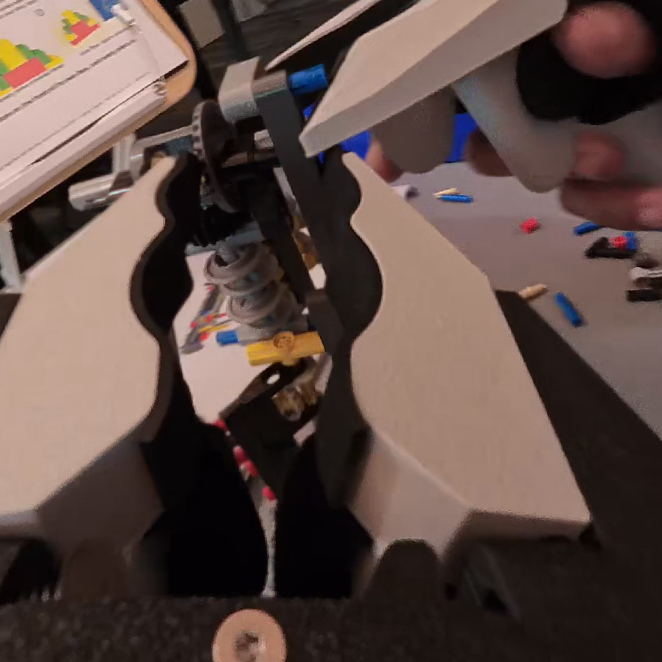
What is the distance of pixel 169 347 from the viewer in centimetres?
8.2

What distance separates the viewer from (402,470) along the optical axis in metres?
0.07

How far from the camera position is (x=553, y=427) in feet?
0.26

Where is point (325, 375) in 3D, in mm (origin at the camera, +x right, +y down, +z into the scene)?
(-3, 10, 165)

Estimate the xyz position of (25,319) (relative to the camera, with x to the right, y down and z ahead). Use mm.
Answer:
(-46, -2, 85)

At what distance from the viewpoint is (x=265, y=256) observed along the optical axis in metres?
0.16

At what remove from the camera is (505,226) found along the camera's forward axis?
0.42 meters

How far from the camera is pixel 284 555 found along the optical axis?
0.25 metres

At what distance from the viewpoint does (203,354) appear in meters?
0.41

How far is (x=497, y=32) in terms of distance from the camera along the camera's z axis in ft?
0.41

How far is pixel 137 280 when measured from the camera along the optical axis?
0.09 meters

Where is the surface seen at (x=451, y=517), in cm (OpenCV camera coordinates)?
(1.2, 1.9, 7.0)
